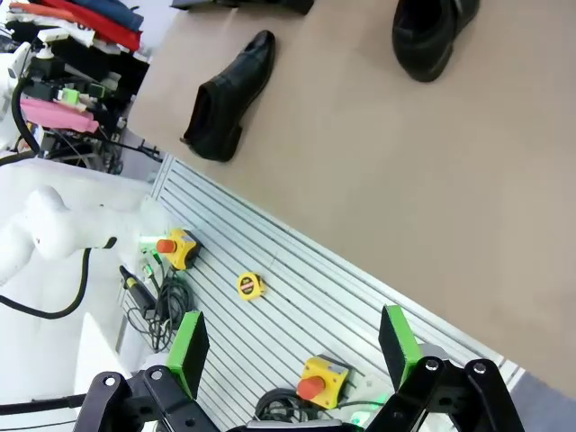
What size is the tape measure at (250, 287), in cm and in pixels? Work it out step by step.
Real span ~ 5.9 cm
Opposite edges: (243, 273), (255, 297)
Apparent span = sqrt((255 - 243)**2 + (297 - 273)**2) = 27 px
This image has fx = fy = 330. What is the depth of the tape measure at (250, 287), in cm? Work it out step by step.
Depth = focal length * real span / apparent span = 330 * 5.9 / 27 = 72.1 cm
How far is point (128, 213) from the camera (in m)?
0.82
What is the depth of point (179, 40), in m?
0.77
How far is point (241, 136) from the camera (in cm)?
59.6
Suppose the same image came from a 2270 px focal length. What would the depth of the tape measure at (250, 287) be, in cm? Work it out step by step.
Depth = focal length * real span / apparent span = 2270 * 5.9 / 27 = 496.0 cm
